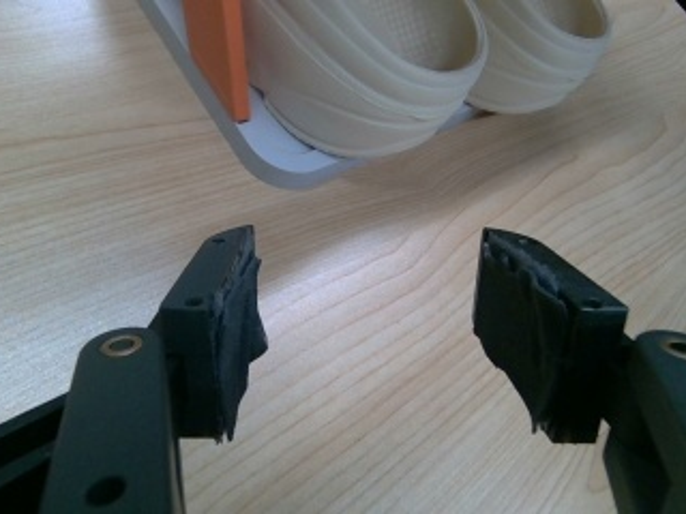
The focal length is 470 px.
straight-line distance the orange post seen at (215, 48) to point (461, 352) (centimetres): 16
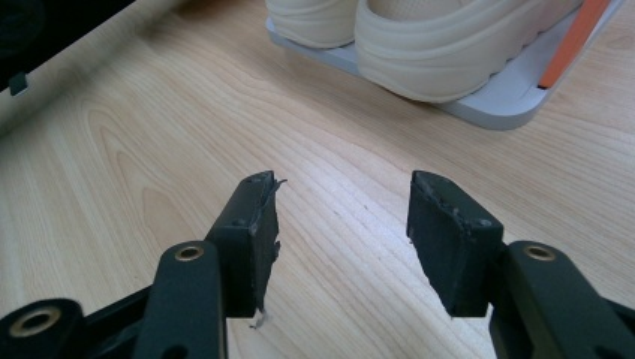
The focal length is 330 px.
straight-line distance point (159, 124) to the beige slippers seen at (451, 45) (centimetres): 24
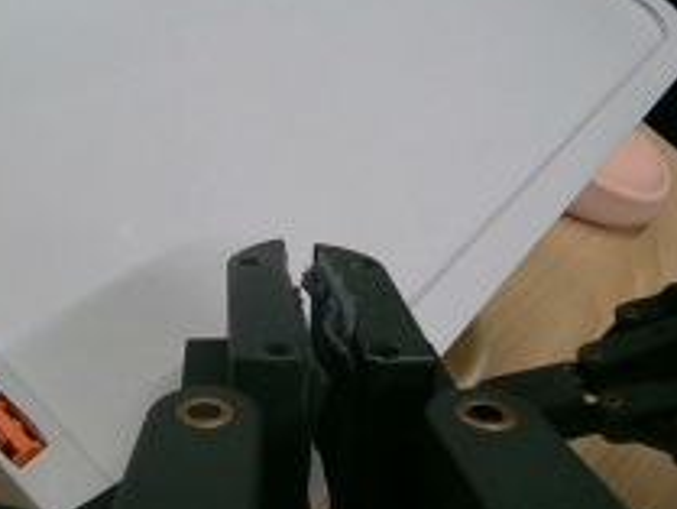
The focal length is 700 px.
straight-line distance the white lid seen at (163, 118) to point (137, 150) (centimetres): 1
